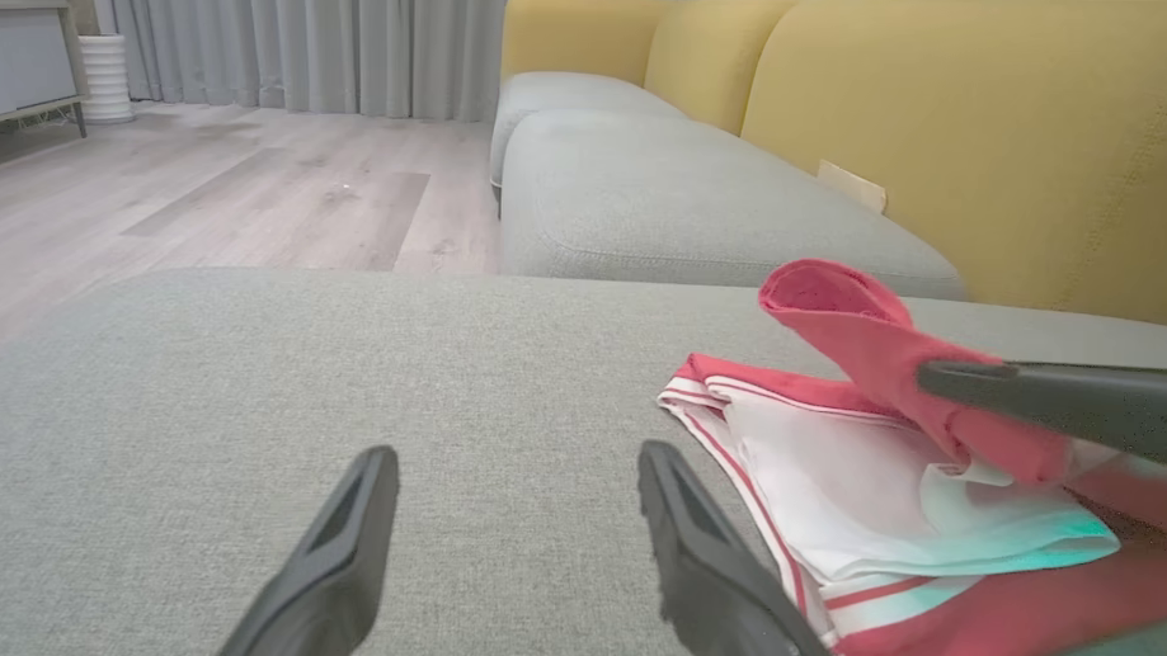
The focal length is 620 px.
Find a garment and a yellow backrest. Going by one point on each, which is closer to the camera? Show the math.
Garment: pixel (928, 633), depth: about 21.2 cm
Yellow backrest: pixel (1058, 113), depth: about 68.2 cm
Depths: 21.2 < 68.2
Closer to the camera: garment
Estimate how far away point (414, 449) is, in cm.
29.3
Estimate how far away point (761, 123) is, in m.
1.494
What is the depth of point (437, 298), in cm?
44.9
